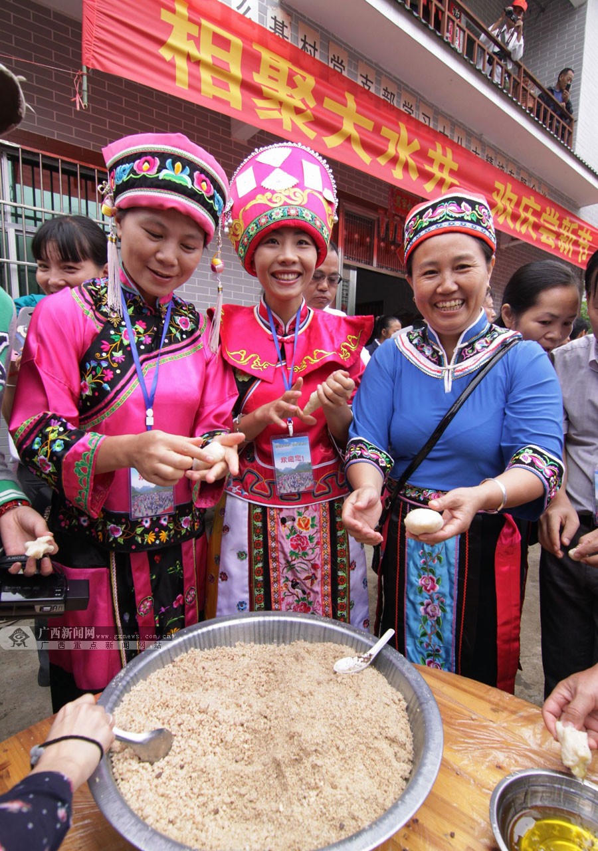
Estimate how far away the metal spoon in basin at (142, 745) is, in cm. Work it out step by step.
Edges: (114, 739), (173, 741)
Physical span across the line of sight ≈ 9.5 cm
Apparent span = √((173 − 114)² + (741 − 739)²) = 59 px
Focal length ≈ 470 px
Depth = focal length × physical span ÷ apparent span = 470 × 9.5 ÷ 59 = 75.7 cm
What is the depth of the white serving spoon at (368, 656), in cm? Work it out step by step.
Edges: (333, 671), (394, 633)
Physical span across the line of sight ≈ 14.6 cm
Apparent span = √((394 − 333)² + (671 − 633)²) = 72 px
Depth = focal length × physical span ÷ apparent span = 470 × 14.6 ÷ 72 = 95.3 cm
